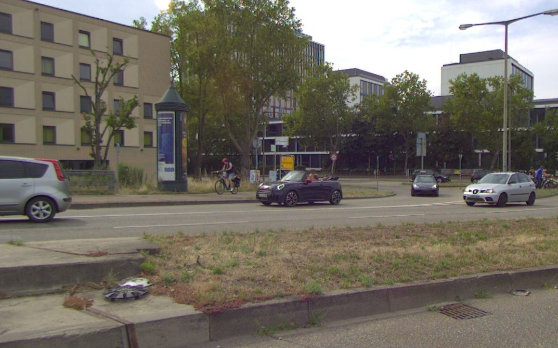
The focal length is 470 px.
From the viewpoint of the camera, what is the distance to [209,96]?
179 ft

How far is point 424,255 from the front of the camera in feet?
20.7

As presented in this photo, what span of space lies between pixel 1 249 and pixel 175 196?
13.3 meters

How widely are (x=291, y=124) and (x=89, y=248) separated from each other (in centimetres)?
6873

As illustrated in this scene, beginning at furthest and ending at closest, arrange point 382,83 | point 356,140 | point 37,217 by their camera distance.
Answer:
point 356,140
point 382,83
point 37,217

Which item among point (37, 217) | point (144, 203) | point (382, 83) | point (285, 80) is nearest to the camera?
point (37, 217)

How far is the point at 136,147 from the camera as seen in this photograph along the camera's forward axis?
48.0 meters

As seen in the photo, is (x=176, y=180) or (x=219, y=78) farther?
(x=219, y=78)

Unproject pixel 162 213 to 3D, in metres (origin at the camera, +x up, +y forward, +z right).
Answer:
(-1.01, 13.09, -3.08)

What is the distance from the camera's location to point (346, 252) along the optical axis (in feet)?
21.0

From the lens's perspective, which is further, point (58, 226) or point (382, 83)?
point (382, 83)

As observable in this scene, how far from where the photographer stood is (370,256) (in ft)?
20.1

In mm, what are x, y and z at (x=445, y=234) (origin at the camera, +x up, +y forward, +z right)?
(-994, 7854, 2839)

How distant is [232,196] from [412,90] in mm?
49498

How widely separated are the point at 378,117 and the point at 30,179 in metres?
57.9

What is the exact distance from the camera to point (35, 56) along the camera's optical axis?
134 ft

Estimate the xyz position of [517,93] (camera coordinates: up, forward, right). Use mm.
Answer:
(9598, 55725, 29278)

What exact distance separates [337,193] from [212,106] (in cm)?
3607

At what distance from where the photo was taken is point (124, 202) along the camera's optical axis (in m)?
17.7

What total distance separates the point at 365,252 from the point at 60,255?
3661 millimetres

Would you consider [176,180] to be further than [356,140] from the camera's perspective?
No

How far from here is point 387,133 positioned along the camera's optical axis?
70.0m

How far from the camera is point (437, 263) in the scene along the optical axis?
235 inches
